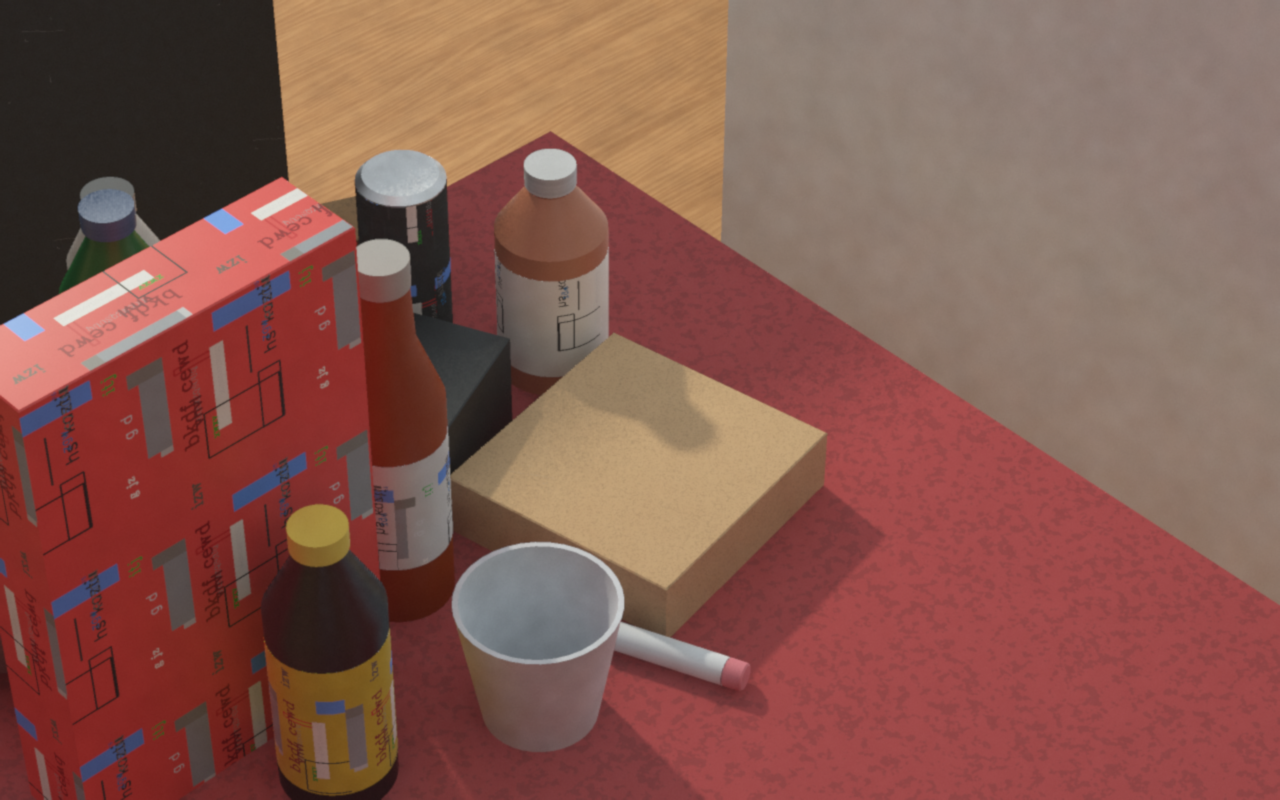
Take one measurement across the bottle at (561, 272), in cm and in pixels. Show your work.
Actual span ≈ 6.5 cm
Edges: (495, 272), (607, 272)
Span in the image = 607 - 495 = 112 px
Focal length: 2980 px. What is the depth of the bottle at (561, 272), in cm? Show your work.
Depth = focal length * actual span / span in the image = 2980 * 6.5 / 112 = 172.9 cm
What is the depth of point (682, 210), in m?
2.96
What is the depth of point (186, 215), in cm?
224.9
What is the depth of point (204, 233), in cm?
141.0
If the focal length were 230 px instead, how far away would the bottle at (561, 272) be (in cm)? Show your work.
Depth = focal length * actual span / span in the image = 230 * 6.5 / 112 = 13.3 cm
